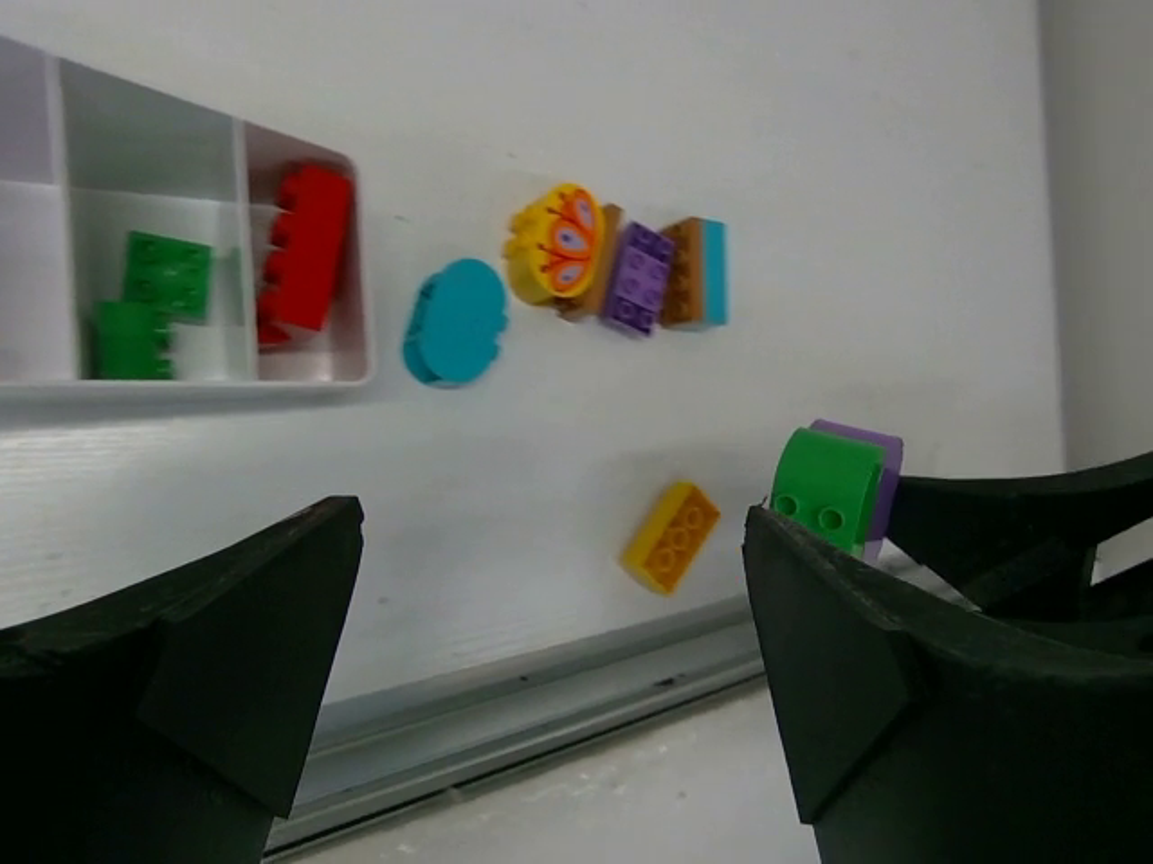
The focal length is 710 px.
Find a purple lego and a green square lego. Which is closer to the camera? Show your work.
Purple lego: at (638, 279), depth ≈ 41.7 cm
Green square lego: at (166, 270), depth ≈ 28.7 cm
Compare the depths: 28.7 < 41.7
Closer: green square lego
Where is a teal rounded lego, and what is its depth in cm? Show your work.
Pixel: (458, 323)
Edge pixels: (440, 385), (475, 259)
Span in the image = √((475 − 440)² + (385 − 259)²) = 131 px
Actual span ≈ 6.5 cm
Distance from the camera = focal length × actual span ÷ span in the image = 710 × 6.5 ÷ 131 = 35.2 cm
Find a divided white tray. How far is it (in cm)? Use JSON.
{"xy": [110, 157], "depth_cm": 26.3}
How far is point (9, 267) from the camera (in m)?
0.276
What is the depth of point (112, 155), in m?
0.261
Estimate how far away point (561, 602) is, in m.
0.409
